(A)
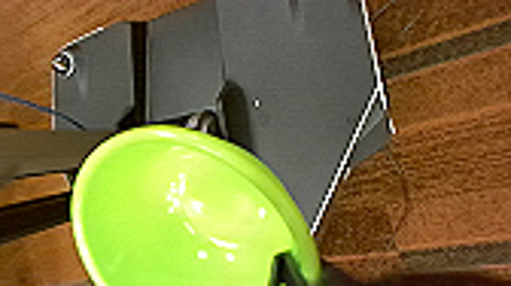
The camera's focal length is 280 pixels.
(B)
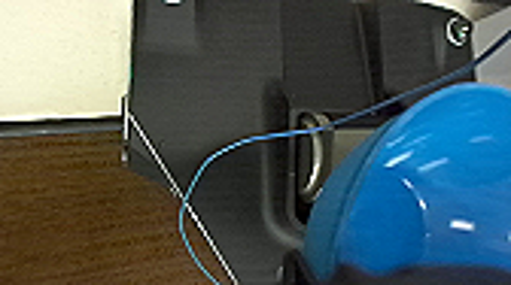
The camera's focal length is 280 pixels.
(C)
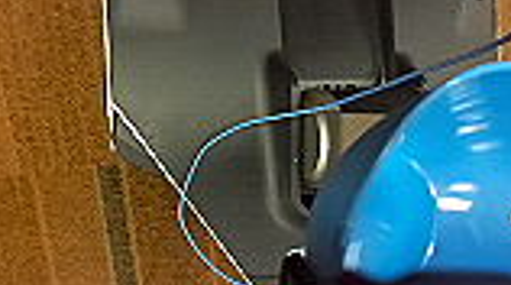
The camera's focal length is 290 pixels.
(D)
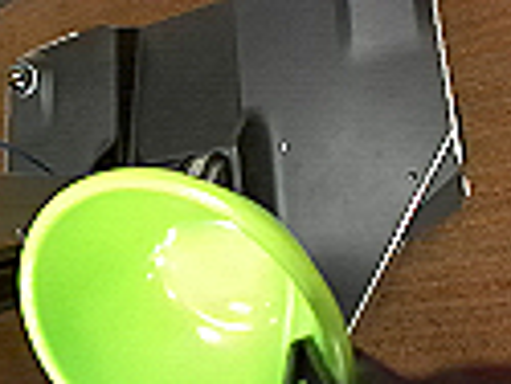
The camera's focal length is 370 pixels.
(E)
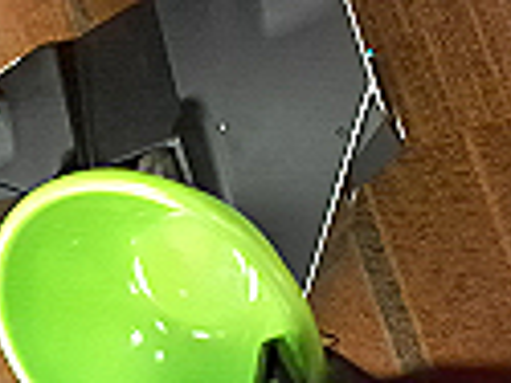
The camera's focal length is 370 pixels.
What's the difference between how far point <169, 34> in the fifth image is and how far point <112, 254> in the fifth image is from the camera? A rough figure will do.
33 cm
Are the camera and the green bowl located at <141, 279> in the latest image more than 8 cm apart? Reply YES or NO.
YES
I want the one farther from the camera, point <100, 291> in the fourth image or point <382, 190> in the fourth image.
point <382, 190> in the fourth image
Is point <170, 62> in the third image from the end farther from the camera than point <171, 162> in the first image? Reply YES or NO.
YES
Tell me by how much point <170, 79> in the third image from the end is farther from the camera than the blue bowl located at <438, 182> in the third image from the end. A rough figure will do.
20 cm
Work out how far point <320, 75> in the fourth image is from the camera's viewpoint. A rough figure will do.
42 cm
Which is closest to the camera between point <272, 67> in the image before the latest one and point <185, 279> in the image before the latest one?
point <185, 279> in the image before the latest one
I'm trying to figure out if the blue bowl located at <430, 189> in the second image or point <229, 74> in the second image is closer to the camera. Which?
the blue bowl located at <430, 189> in the second image
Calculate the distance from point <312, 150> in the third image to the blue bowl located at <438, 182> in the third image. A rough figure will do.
16 cm
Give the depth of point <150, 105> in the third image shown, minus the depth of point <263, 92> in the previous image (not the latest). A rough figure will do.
-7 cm
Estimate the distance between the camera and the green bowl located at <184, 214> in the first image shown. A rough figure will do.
16 cm
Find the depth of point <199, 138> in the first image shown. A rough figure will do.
11 cm
